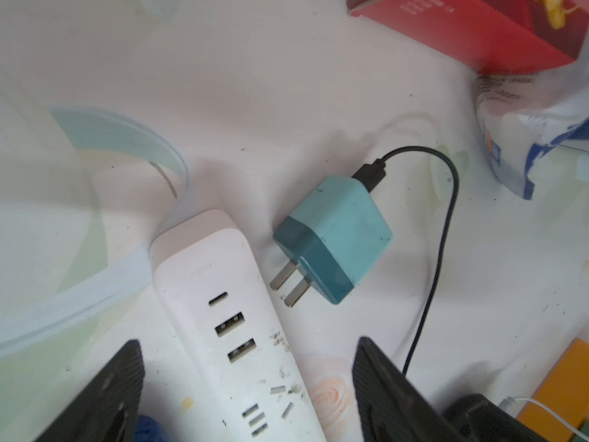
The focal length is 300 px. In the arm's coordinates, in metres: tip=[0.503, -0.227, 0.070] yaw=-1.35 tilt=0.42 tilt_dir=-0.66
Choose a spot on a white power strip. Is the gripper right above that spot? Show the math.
White power strip: at (208, 284)
Spot straight below the gripper: (227, 303)
Offset right in the picture ≈ -0.007 m
Offset up in the picture ≈ 0.010 m
Picture right, in the arm's axes = (cos(yaw), sin(yaw)) = (cos(-1.35), sin(-1.35)) = (0.219, -0.976)
Picture up, in the arm's axes = (-sin(yaw), cos(yaw)) = (0.976, 0.219)
Move = offset right × picture right + offset up × picture up = -0.007 × (0.219, -0.976) + 0.010 × (0.976, 0.219) = (0.008, 0.009) m
Goal = tip + move = (0.503, -0.227) + (0.008, 0.009) = (0.511, -0.218) m
Distance to move = √(0.008² + 0.009²) = 0.012 m
Lined up (within 0.02 m)? 0.012 < 0.02, so yes
